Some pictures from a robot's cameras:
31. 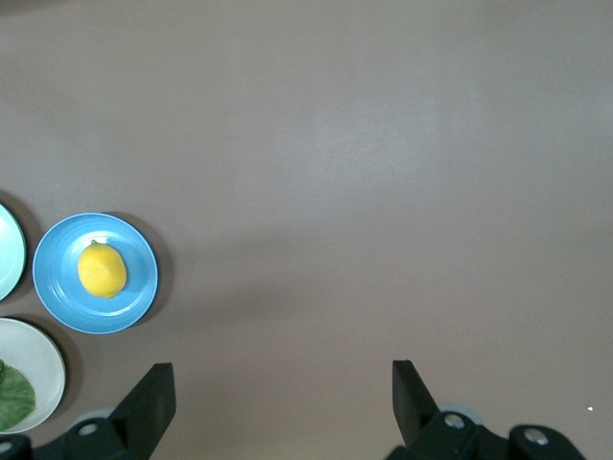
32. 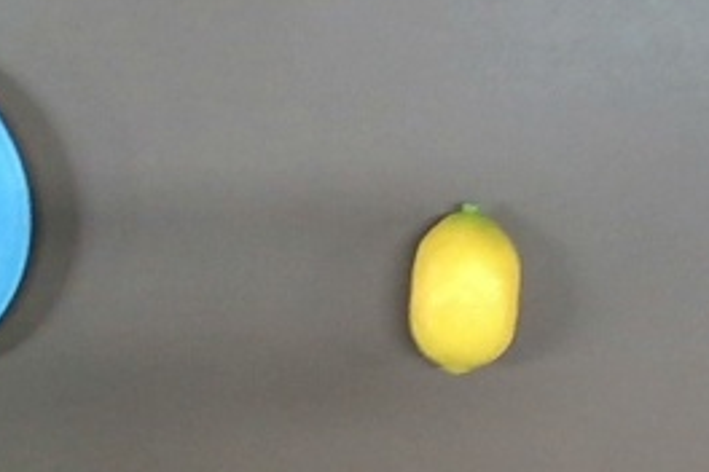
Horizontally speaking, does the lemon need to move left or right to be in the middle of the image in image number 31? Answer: right
